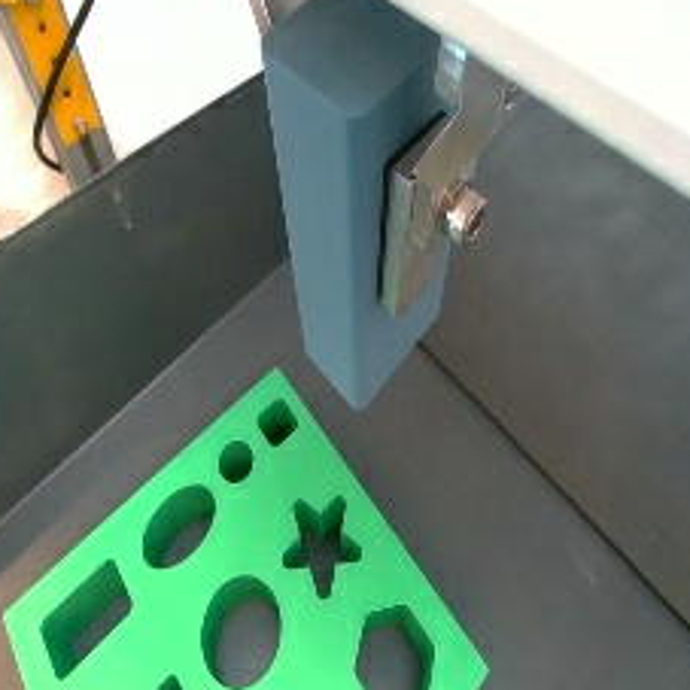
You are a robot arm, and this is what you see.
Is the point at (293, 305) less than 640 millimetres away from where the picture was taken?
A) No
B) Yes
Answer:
B
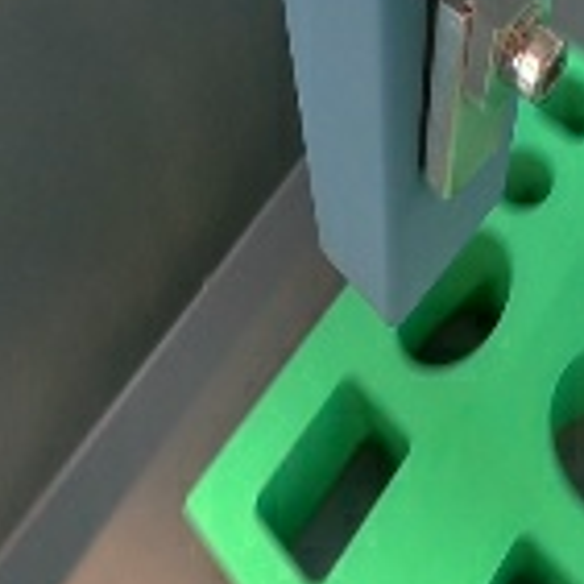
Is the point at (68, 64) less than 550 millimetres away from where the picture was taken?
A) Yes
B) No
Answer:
A
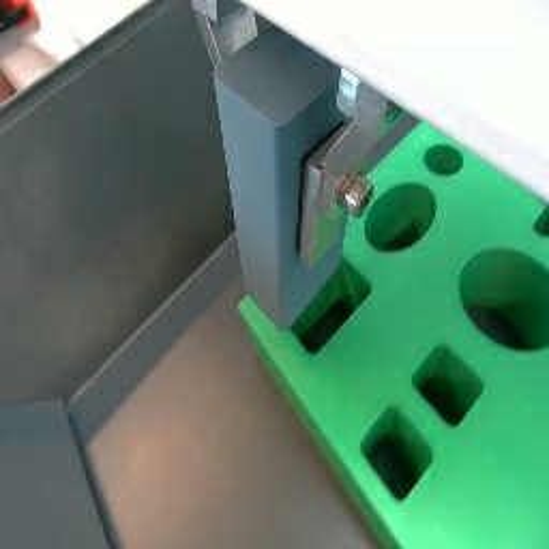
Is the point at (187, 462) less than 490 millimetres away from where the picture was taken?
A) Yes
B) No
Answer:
A
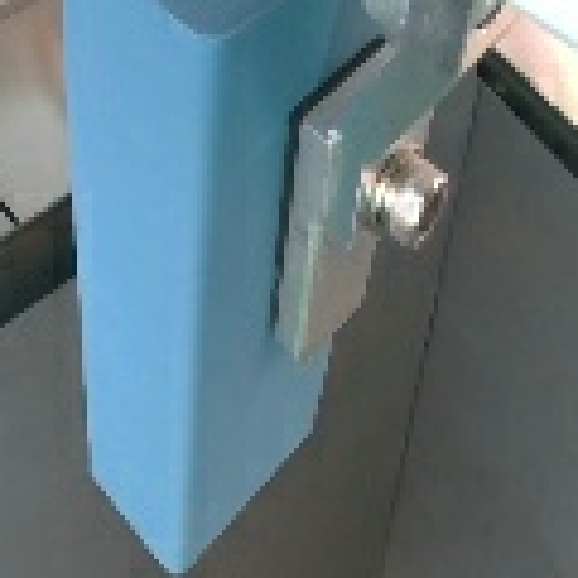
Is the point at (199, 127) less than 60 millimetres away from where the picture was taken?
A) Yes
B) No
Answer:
B
